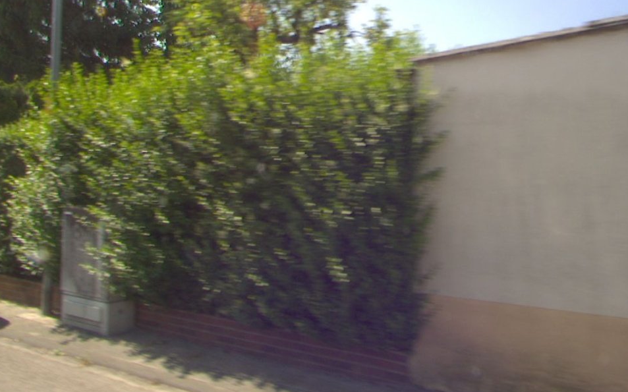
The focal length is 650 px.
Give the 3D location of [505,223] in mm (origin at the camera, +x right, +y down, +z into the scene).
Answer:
(1277, 175, 4240)

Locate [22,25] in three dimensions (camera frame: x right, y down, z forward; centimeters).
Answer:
(-890, -505, 2033)

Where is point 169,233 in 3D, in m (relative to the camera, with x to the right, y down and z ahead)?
(-1.32, 0.33, 6.11)

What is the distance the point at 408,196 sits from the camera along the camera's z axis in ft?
15.1

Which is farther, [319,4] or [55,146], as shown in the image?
[55,146]

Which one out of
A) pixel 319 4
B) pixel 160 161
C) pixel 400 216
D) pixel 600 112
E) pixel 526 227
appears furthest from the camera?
pixel 319 4

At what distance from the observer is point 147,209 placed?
19.5 feet

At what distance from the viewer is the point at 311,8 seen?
6421mm

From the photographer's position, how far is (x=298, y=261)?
5.23m

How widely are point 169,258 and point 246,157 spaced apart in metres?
1.31

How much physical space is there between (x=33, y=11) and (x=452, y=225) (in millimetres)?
18312

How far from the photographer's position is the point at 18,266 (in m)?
8.18

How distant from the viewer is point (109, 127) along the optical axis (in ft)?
21.7

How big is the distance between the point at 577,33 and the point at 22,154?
6.69 metres

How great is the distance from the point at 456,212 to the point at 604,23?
1525 mm

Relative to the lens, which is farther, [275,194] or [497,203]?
[275,194]

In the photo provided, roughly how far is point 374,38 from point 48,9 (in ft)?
59.4

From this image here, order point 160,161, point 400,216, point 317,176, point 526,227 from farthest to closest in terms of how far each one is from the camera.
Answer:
point 160,161 > point 317,176 > point 400,216 > point 526,227

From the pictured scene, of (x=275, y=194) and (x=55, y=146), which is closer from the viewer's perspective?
(x=275, y=194)

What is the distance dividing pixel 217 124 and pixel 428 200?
1893 mm

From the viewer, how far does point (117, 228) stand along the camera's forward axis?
6.19 meters

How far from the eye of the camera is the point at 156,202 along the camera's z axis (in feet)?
19.4

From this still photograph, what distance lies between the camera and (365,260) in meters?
4.71
